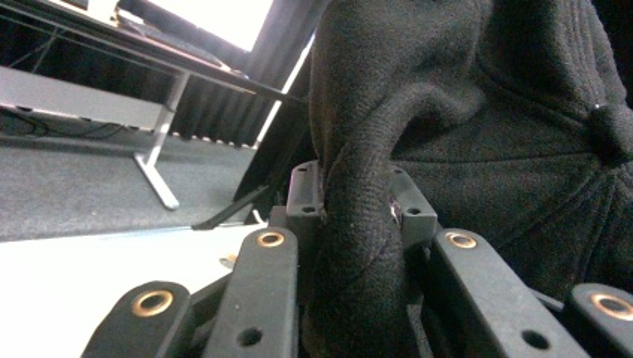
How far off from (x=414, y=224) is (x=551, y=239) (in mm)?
120

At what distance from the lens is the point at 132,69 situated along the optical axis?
1804mm

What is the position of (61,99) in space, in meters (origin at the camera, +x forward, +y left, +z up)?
(1.460, 1.158, 0.365)

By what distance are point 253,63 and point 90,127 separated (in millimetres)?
1091

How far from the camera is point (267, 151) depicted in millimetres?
1688

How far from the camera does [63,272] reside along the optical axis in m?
0.42

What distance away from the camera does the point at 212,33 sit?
163.4 cm

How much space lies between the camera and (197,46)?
1.74 m

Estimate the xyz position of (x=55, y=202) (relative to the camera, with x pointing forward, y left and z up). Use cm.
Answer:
(133.5, 108.3, -9.4)

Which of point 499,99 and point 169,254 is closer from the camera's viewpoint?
point 499,99

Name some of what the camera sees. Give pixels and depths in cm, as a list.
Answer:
- cloth (359,246): 7.4 cm

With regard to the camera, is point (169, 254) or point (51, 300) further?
point (169, 254)

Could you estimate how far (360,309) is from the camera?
0.07 m

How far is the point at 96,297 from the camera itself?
1.359 ft

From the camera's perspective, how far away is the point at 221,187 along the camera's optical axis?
2.17m

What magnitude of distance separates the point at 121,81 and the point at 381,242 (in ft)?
7.01

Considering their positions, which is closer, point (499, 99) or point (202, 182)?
point (499, 99)

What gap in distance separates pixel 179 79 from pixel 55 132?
767 mm
